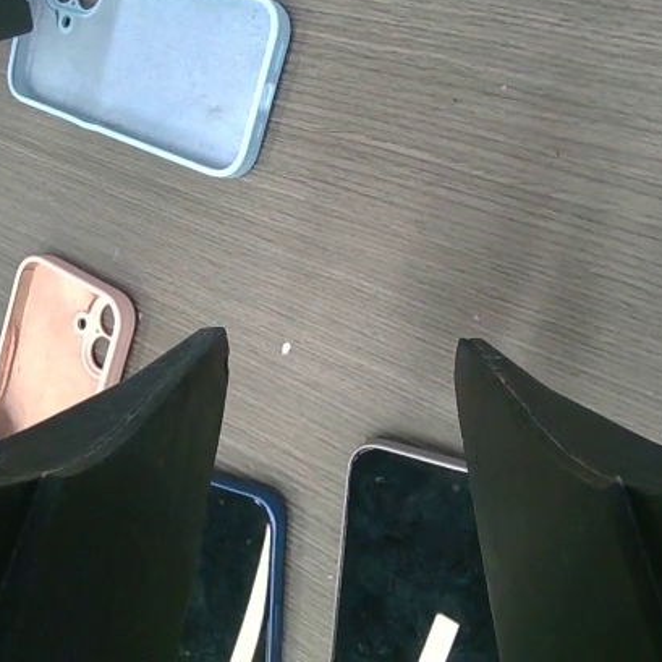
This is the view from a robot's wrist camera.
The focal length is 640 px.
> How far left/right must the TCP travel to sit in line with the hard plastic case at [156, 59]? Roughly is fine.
The lateral shift required before the jaws line up with the hard plastic case at [156, 59] is 9 cm left.
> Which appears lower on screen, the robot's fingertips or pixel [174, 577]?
Pixel [174, 577] is lower in the photo.
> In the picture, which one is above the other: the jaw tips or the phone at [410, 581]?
In the picture, the jaw tips are above the phone at [410, 581].
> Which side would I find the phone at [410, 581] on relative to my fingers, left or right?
From the hand's current position, the phone at [410, 581] is to the right.
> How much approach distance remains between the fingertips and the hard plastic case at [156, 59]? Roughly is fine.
Counting only the direction the gripper points, the hard plastic case at [156, 59] is ahead of the jaw tips by 18 cm.
